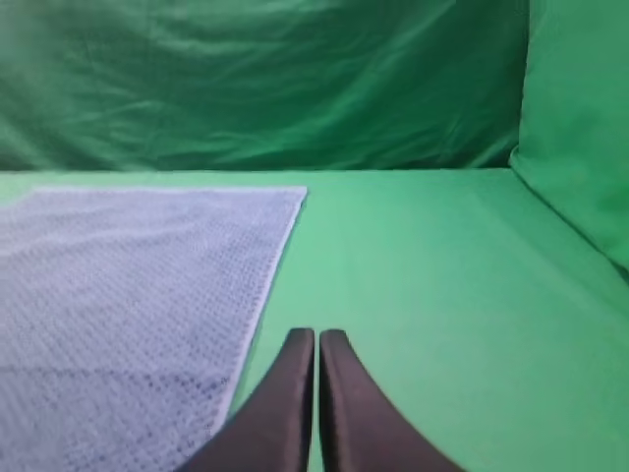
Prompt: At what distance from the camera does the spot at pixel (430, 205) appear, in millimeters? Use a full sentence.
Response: The depth of the spot at pixel (430, 205) is 599 mm.

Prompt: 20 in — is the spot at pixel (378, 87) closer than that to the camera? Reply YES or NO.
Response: NO.

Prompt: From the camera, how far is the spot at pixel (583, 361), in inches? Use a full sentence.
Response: The spot at pixel (583, 361) is at a depth of 13.8 in.

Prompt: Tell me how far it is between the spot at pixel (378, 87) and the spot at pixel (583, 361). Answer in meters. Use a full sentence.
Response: Taking depth into account, the spot at pixel (378, 87) and the spot at pixel (583, 361) are 0.461 m apart.

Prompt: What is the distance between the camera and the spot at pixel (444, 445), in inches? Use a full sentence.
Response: In camera coordinates, the spot at pixel (444, 445) has a depth of 11.7 in.

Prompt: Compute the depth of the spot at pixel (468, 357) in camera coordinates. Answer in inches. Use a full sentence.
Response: The distance from the camera to the spot at pixel (468, 357) is 14.2 in.

